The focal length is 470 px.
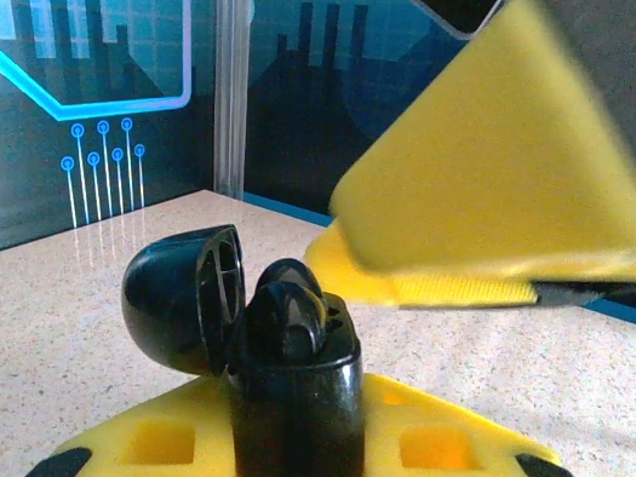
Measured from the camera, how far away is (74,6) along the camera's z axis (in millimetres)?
524

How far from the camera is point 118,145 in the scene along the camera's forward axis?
624 millimetres

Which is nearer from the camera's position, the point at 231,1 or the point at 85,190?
the point at 85,190

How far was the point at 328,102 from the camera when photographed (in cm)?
69.1

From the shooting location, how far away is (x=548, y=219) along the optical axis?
57 mm

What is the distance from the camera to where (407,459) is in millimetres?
68

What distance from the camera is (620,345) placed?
0.470 meters

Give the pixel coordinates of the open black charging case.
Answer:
(296, 421)

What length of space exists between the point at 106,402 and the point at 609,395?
1.306 feet

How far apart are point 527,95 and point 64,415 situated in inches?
14.03

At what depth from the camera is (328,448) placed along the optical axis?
0.063 metres

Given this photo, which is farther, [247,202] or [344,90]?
[247,202]

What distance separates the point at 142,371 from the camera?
367mm

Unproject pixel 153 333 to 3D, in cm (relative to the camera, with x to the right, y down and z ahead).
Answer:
(-2.3, 1.3, 6.5)

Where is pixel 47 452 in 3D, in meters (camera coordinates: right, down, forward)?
(-0.170, 0.135, 0.290)

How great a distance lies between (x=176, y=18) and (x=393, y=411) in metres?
0.702

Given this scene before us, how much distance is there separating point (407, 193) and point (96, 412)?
332 millimetres

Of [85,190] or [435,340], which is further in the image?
[85,190]
